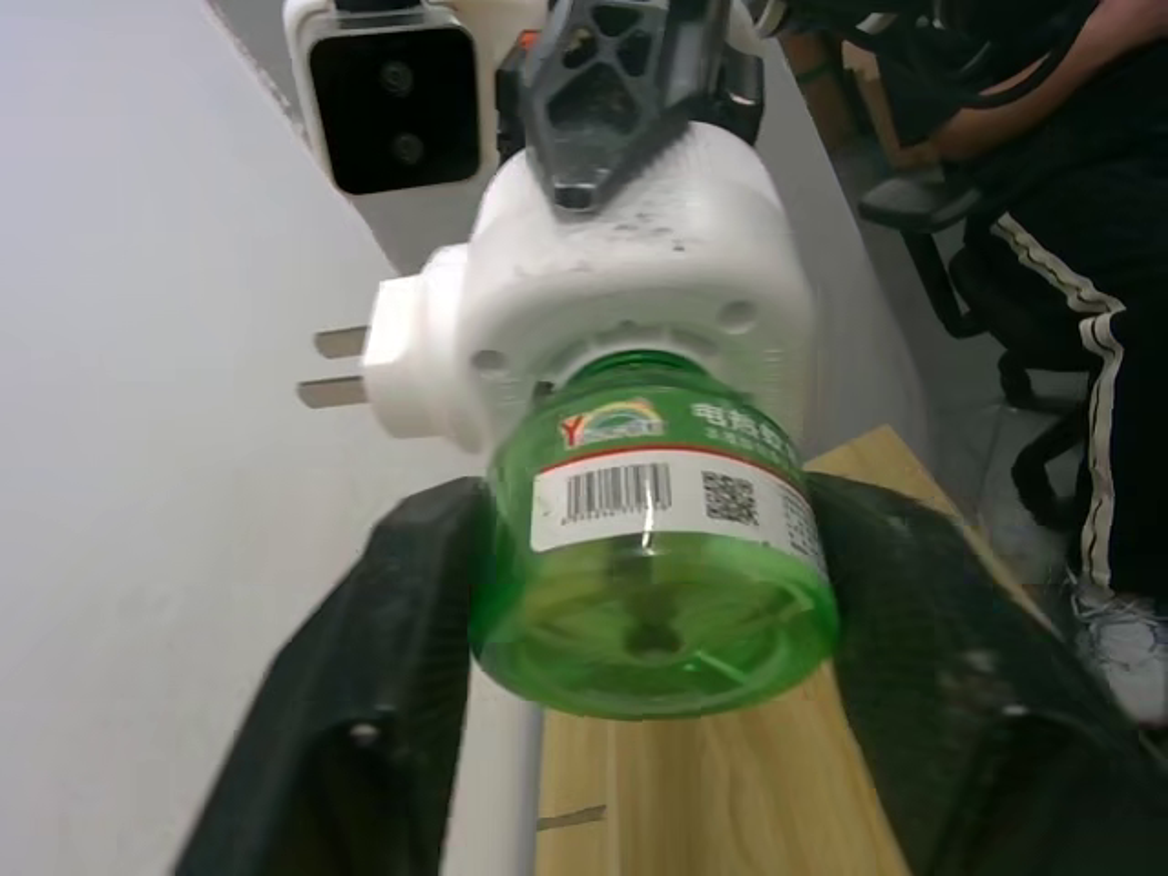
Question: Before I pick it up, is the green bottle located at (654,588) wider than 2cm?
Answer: Yes.

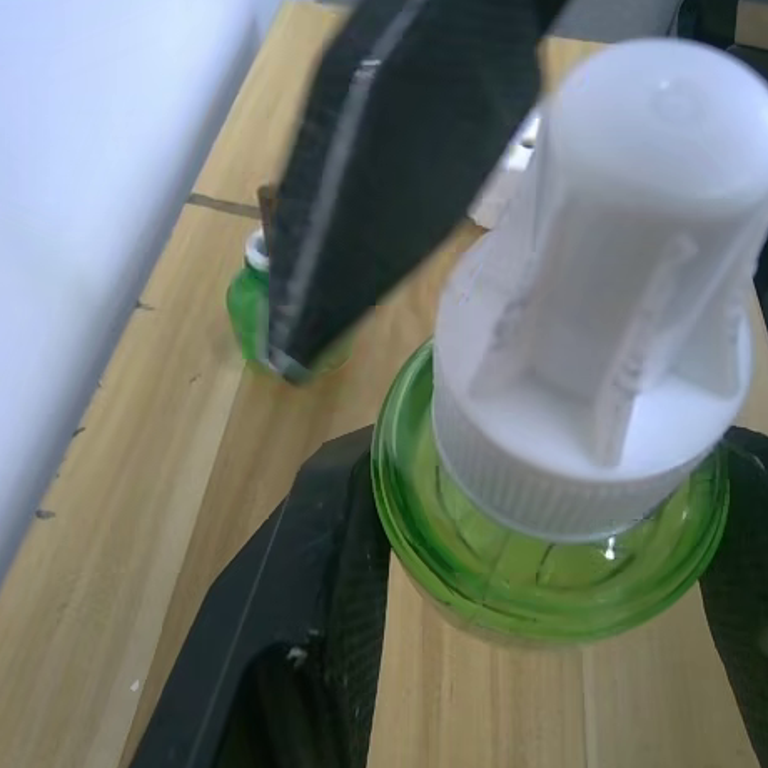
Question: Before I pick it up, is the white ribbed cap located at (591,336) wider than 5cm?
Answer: No.

